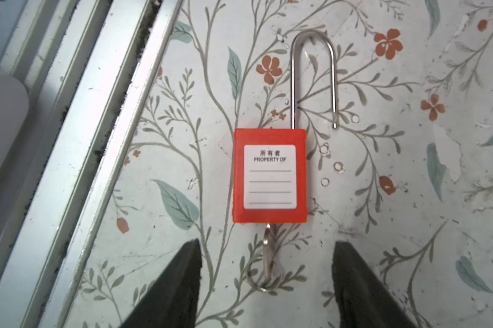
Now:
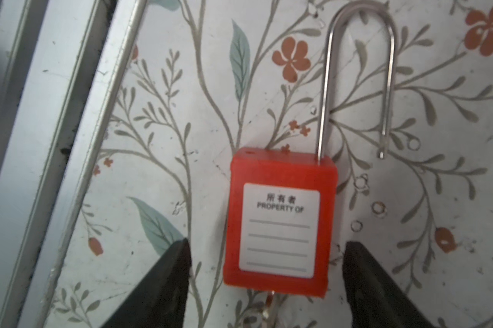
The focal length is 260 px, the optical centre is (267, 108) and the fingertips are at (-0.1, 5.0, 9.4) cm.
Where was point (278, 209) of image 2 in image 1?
[268, 161]
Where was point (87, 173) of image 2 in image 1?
[119, 164]
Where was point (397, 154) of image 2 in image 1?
[346, 127]
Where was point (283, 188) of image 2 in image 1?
[271, 145]
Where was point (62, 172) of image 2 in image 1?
[95, 168]
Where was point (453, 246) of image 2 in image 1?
[393, 189]
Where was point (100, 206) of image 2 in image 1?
[128, 190]
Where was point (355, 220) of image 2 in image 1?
[324, 177]
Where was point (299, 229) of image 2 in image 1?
[284, 173]
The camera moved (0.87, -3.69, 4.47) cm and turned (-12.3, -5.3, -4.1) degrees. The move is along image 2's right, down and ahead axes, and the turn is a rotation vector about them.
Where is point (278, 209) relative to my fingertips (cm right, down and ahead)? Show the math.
Same point in image 1: (268, 161)
Lens distortion: small
Without the rotation = (268, 161) rotated by (12.3, 5.3, 4.1) degrees = (290, 105)
Disparity in y = 105 - 209 = -104 px
Pixels from centre = 105 - 108 = -3 px
Depth = (focal length × move down - pixels from centre × move ahead) / disparity = (260 × (-3.69) - (-3) × 4.47) / (-104) = (-959.4 - (-13.41)) / (-104) = -945.99 / (-104) = 9.1 cm
Right of the camera ≈ 0.4 cm
Down from the camera ≈ 3.3 cm
From the fingertips = (right, down, depth) - fingertips = (0.4, 3.3, 9.1) - (-0.1, 5.0, 9.4) = (0.5, -1.7, -0.3) cm
Between the fingers? maybe
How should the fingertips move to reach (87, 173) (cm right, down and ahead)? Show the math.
Same point in image 1: (119, 164)
Lens distortion: small
Without the rotation = (119, 164) rotated by (12.3, 5.3, 4.1) degrees = (150, 97)
Disparity in y = 97 - 173 = -76 px
Pixels from centre = 97 - 108 = -11 px
Depth = (focal length × move down - pixels from centre × move ahead) / disparity = (260 × (-3.69) - (-11) × 4.47) / (-76) = (-959.4 - (-49.17)) / (-76) = -910.23 / (-76) = 12.0 cm
Right of the camera ≈ -8.3 cm
Down from the camera ≈ 2.8 cm
From the fingertips = (right, down, depth) - fingertips = (-8.3, 2.8, 12.0) - (-0.1, 5.0, 9.4) = (-8.2, -2.2, 2.6) cm
Between the fingers? no
